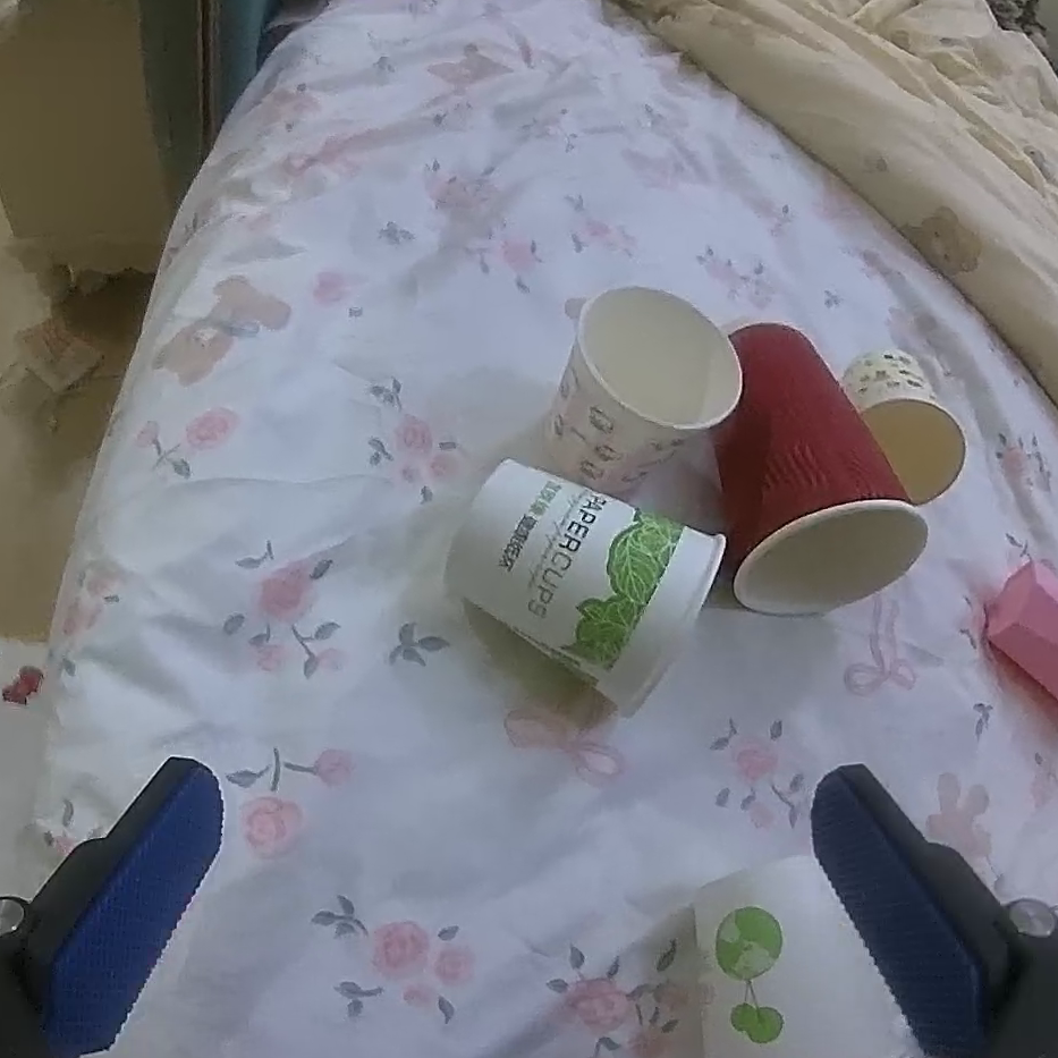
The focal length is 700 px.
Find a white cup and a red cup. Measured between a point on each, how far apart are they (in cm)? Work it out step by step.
White cup: pixel (595, 580), depth ≈ 22.2 cm
Red cup: pixel (822, 523), depth ≈ 24.4 cm
Offset across the image ≈ 9.2 cm
Depth offset = 24.4 − 22.2 = 2.2 cm
Straight-line distance = √(offset across the image² + depth offset²) = √(9.2² + 2.2²) = 9.5 cm
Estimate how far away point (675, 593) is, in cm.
21.7
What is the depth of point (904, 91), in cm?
47.4
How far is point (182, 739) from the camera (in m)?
0.208
